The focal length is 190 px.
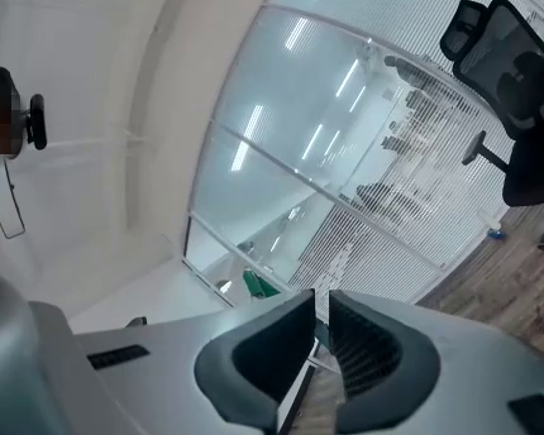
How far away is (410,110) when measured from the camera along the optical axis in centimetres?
77.9

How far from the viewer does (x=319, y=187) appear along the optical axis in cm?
122.0

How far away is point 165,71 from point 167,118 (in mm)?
506

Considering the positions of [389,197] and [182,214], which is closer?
[389,197]

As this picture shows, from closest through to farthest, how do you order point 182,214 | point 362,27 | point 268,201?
point 362,27 < point 268,201 < point 182,214

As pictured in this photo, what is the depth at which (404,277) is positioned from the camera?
1140 millimetres

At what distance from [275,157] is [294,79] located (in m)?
0.551

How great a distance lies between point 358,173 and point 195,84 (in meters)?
1.577

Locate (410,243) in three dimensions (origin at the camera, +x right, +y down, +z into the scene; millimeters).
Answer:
(892, 195, 1044)

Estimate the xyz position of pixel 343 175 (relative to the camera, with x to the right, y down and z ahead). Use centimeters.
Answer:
(44.6, -26.6, 112.3)

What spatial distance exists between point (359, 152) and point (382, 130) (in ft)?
0.621

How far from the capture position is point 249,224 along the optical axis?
1.659 meters

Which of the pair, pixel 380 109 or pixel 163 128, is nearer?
pixel 380 109

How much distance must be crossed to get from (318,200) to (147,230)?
2692 millimetres

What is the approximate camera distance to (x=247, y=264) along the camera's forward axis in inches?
72.79

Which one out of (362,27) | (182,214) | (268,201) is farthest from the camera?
(182,214)

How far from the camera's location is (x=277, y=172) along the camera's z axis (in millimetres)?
1350

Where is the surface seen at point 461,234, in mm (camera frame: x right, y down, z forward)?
(1165, 147, 841)

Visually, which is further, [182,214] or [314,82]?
[182,214]

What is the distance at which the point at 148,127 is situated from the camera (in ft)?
6.509

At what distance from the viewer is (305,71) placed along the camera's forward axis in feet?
3.271

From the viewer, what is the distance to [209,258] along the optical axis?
2.160 metres

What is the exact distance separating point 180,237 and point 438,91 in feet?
9.006
